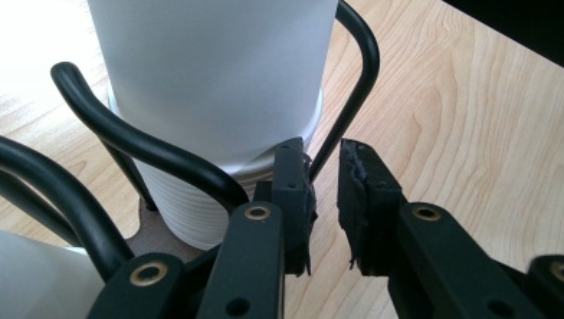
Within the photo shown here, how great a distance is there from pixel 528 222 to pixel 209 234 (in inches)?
9.39

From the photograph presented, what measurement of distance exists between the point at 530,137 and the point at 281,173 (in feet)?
1.002

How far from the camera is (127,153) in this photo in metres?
0.073

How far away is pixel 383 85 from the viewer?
0.929 ft

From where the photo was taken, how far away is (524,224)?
0.755ft

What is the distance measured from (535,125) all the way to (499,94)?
0.044 meters

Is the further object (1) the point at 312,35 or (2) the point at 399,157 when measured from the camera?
(2) the point at 399,157

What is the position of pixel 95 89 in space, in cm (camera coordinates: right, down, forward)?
(-13.7, -5.1, 23.2)

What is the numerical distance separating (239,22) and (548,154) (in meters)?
0.323

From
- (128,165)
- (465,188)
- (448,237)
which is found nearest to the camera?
(448,237)

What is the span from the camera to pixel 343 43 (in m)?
0.304

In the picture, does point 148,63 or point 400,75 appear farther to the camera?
point 400,75

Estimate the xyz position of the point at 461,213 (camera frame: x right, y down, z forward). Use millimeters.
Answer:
(133, 40, 226)

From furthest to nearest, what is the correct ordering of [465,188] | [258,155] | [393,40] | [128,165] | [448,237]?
[393,40] → [465,188] → [128,165] → [258,155] → [448,237]

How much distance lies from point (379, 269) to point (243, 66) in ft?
0.201

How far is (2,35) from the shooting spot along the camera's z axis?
24.6 cm

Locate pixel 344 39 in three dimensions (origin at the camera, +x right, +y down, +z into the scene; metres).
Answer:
(0.062, -0.119, 0.308)

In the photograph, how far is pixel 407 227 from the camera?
0.213ft

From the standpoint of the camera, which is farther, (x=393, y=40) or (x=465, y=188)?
(x=393, y=40)

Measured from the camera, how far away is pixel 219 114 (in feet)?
0.276

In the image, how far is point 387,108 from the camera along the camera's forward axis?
0.883ft

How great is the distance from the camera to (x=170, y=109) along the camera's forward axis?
8.4 cm

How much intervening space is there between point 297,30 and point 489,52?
35.7cm
